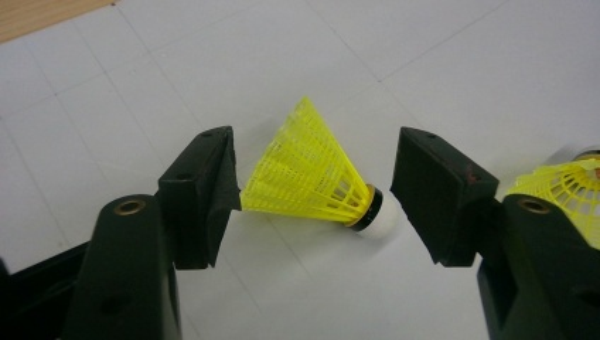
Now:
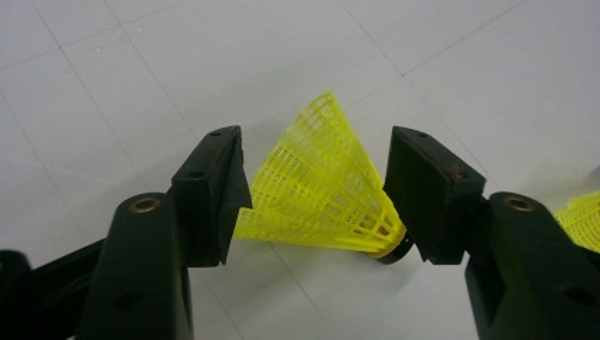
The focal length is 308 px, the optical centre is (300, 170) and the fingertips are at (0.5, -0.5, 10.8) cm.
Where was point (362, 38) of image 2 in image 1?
[345, 52]
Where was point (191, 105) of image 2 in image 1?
[205, 112]
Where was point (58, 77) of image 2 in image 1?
[104, 95]
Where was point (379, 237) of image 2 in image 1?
[351, 208]
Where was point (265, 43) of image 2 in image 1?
[263, 60]
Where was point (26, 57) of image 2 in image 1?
[80, 81]
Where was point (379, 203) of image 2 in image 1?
[347, 179]
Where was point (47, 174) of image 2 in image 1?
[98, 168]
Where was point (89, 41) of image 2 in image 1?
[126, 66]
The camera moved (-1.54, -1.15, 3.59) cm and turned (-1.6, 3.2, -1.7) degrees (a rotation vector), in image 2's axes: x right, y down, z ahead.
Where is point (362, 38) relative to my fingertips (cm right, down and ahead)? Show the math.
In image 1: (345, 52)
Lens distortion: small
Corrected for the turn = (345, 52) rotated by (1.6, -3.2, 1.7) degrees = (332, 44)
Parallax in x = 332 − 362 = -30 px
Pixels from centre = 332 − 300 = 32 px
Depth = (focal length × move right − pixels from centre × move ahead) / parallax = (308 × (-1.54) − 32 × 3.59) / (-30) = (-474.32 − 114.88) / (-30) = -589.2 / (-30) = 19.6 cm
Right of the camera = (x − centre x) × depth / focal length = (362 − 300) × 19.6 / 308 = 3.9 cm
Down from the camera = (y − centre y) × depth / focal length = (38 − 170) × 19.6 / 308 = -8.4 cm
Offset = (right, down, depth) − fingertips = (3.9, -8.4, 19.6) − (0.5, -0.5, 10.8) = (3.4, -7.9, 8.8) cm
Is that point where the fingertips would close? no
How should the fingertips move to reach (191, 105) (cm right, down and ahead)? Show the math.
In image 1: (205, 112)
Lens distortion: small
Corrected for the turn = (205, 112) rotated by (1.6, -3.2, 1.7) degrees = (187, 99)
Parallax in y = 99 − 105 = -6 px, too small to triangulate
Depth ≈ 15.3 cm
Right of the camera = (x − centre x) × depth / focal length = (191 − 300) × 15.3 / 308 = -5.4 cm
Down from the camera = (y − centre y) × depth / focal length = (105 − 170) × 15.3 / 308 = -3.2 cm
Offset = (right, down, depth) − fingertips = (-5.4, -3.2, 15.3) − (0.5, -0.5, 10.8) = (-5.9, -2.7, 4.5) cm
Is that point where the fingertips would close? no
